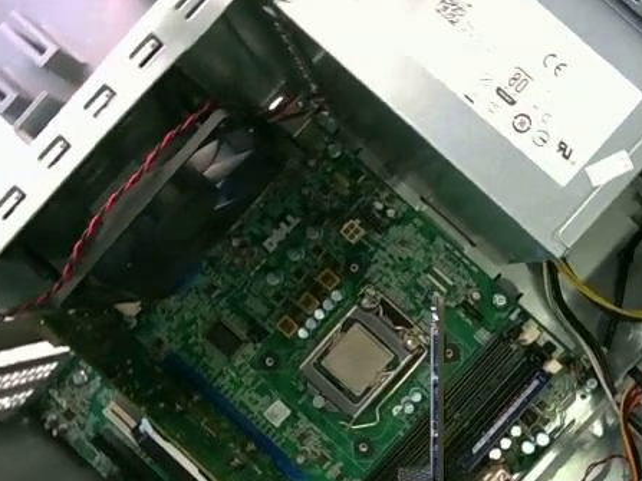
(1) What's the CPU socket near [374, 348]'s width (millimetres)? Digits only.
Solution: 67
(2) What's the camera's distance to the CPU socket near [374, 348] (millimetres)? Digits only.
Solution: 330
